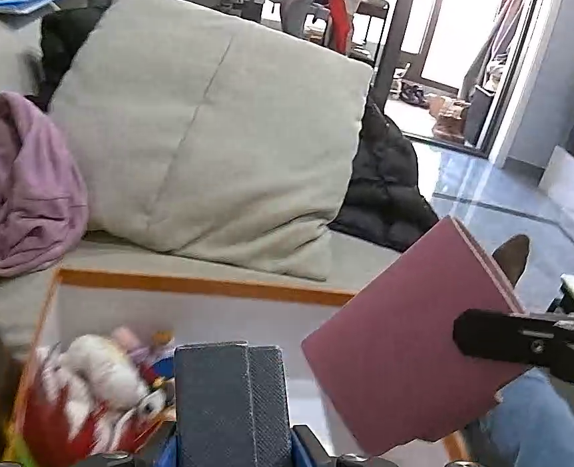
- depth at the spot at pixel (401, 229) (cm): 80.6
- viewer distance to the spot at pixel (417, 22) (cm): 355.4
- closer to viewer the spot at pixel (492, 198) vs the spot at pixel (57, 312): spot at pixel (57, 312)
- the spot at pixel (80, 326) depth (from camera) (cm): 39.5
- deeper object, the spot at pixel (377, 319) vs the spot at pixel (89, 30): spot at pixel (89, 30)
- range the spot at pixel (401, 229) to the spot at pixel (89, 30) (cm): 59.7
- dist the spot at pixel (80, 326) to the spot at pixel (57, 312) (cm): 3.4
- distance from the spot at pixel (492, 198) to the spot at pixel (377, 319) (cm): 250.2
